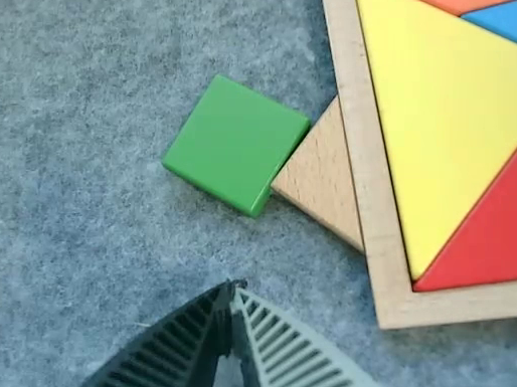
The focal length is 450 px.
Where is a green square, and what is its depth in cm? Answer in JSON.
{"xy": [237, 137], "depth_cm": 14.5}
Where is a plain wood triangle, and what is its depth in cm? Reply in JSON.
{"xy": [316, 177], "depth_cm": 13.8}
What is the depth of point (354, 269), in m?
0.140
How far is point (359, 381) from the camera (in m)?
0.089
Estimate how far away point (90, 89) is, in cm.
17.7
